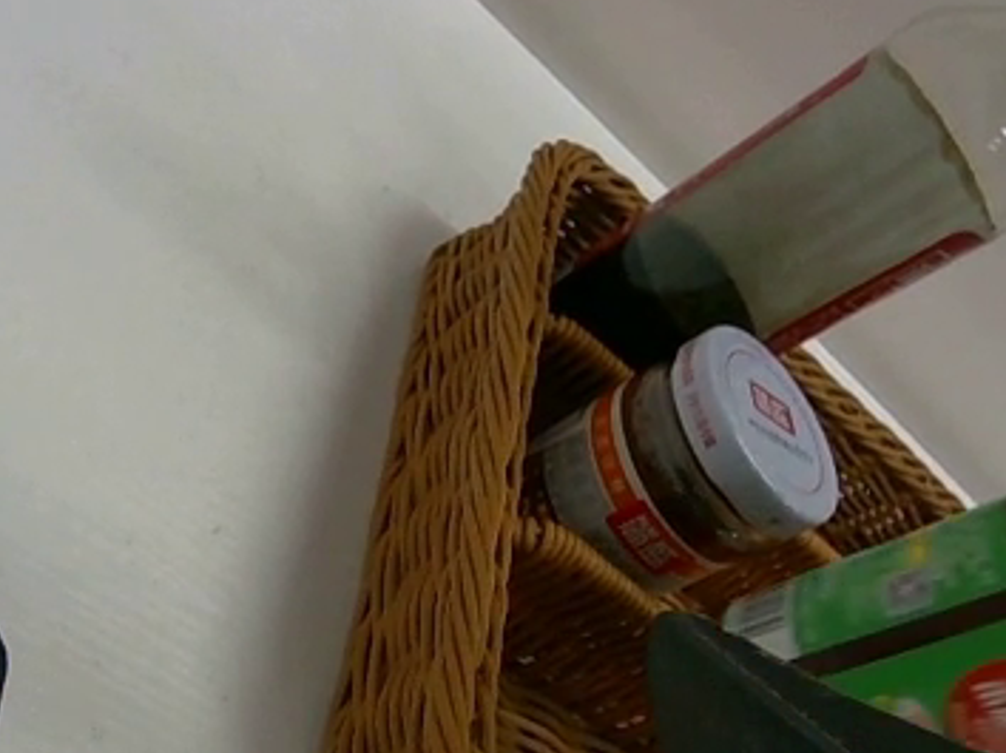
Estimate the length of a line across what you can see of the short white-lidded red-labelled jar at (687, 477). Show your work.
Actual size ≈ 5.7 cm
Edges: (629, 383), (738, 559)
Size in pixels = √((738 − 629)² + (559 − 383)²) = 207 px
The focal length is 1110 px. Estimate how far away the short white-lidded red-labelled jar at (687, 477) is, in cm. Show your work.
Depth = focal length × actual size / size in pixels = 1110 × 5.7 / 207 = 30.6 cm
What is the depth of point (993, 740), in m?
0.219
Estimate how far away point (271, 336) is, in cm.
34.6
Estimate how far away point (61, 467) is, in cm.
27.6
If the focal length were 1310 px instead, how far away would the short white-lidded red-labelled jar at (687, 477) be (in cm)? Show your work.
Depth = focal length × actual size / size in pixels = 1310 × 5.7 / 207 = 36.1 cm
